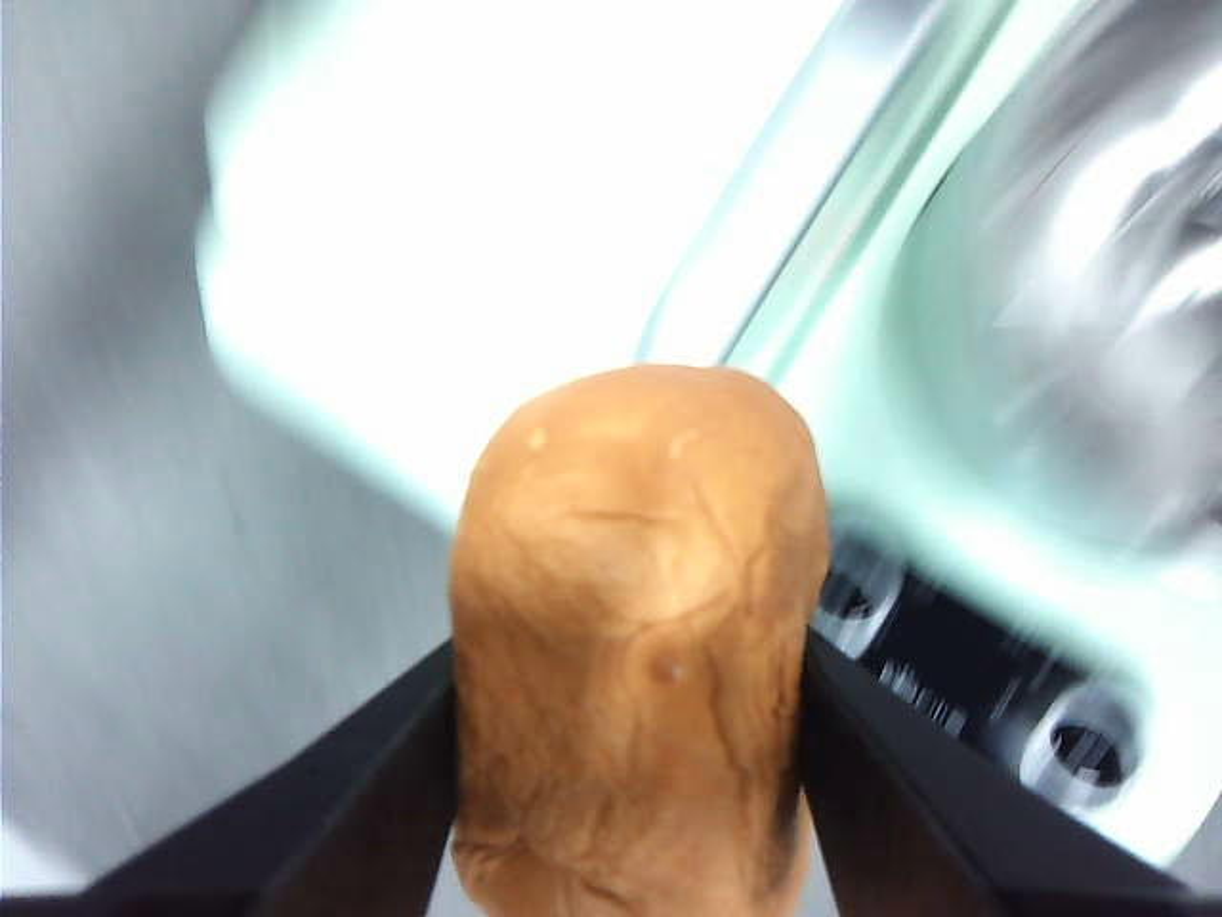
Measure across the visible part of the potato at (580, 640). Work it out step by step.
True span ≈ 4.2 cm
Opposite edges: (453, 640), (804, 640)
Span in the image = 804 − 453 = 351 px
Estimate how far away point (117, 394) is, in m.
0.350
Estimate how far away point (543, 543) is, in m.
0.095
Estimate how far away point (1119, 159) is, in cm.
19.9
